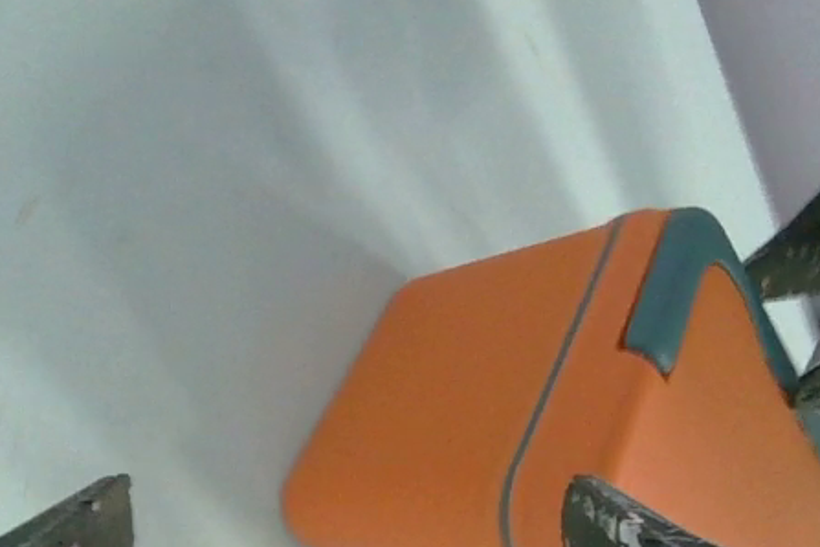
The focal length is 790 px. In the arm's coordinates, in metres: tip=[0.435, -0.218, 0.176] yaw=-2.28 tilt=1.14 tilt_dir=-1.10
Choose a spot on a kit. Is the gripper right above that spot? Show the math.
Kit: pixel (488, 446)
Going straight down, the gripper lands at: (48, 492)
Error right in the image ≈ 0.108 m
Error up in the image ≈ 0.015 m
Image right, in the arm's axes = (cos(yaw), sin(yaw)) = (cos(-2.28), sin(-2.28)) = (-0.651, -0.759)
Image up, in the arm's axes = (-sin(yaw), cos(yaw)) = (0.759, -0.651)
Move = error right · image right + error up · image up = 0.108 · (-0.651, -0.759) + 0.015 · (0.759, -0.651) = (-0.059, -0.092) m
New position = tip + move = (0.435, -0.218) + (-0.059, -0.092) = (0.376, -0.310) m
Length of the move = √((-0.059)² + (-0.092)²) = 0.109 m
Lined up (within 0.02 m)? 0.109 ≥ 0.02, so no
